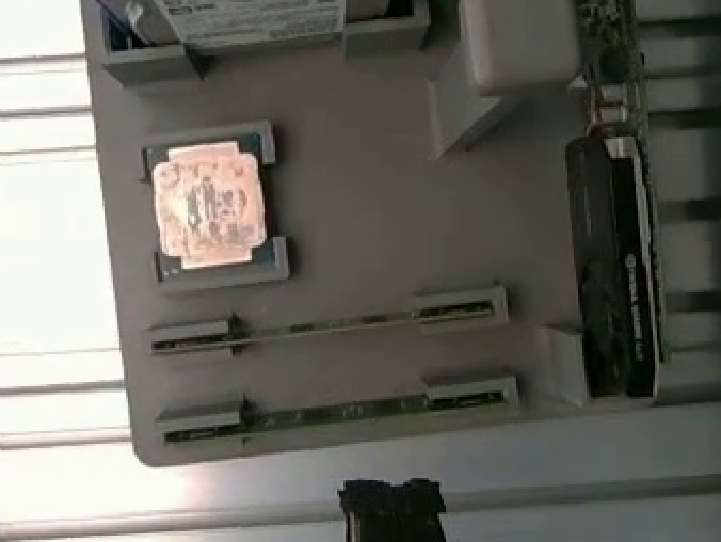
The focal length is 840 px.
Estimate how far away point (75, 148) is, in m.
0.361
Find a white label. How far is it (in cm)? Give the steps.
Position in the image: (254, 11)
Edges: (168, 21), (346, 0)
Apparent span = sqrt((346 - 168)**2 + (21 - 0)**2) = 179 px
Physical span ~ 6.2 cm
Depth = focal length * physical span / apparent span = 840 * 6.2 / 179 = 29.1 cm
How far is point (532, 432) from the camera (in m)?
0.359
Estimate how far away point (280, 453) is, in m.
0.359
